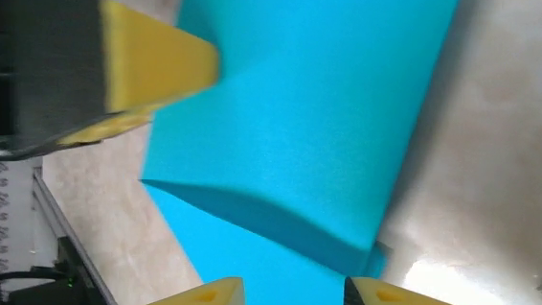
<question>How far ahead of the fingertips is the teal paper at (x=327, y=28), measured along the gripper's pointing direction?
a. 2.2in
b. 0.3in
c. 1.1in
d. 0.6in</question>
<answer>a. 2.2in</answer>
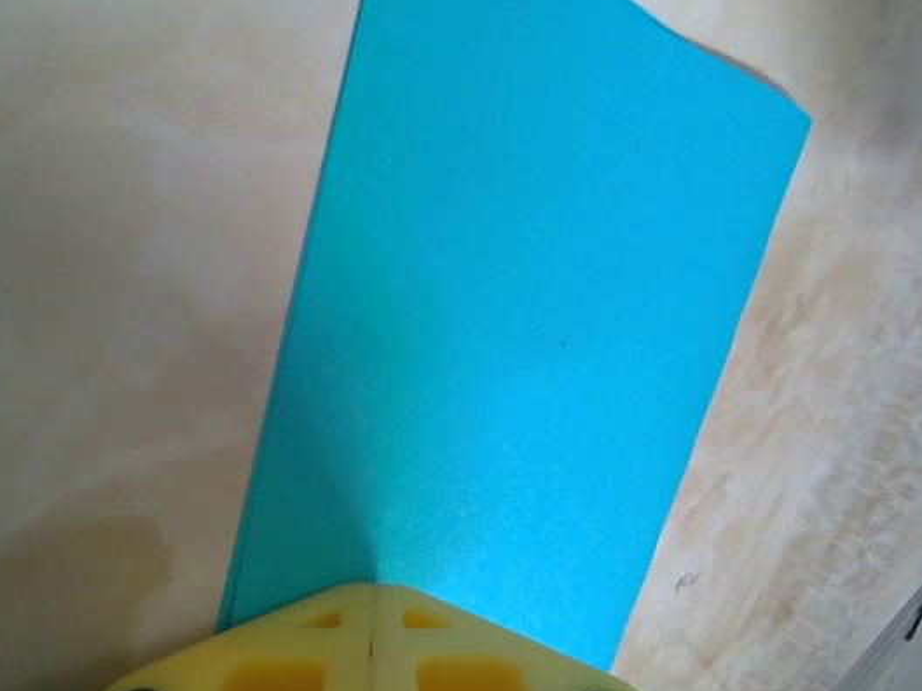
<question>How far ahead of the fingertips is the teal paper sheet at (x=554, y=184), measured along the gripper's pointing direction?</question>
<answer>0.7in.</answer>
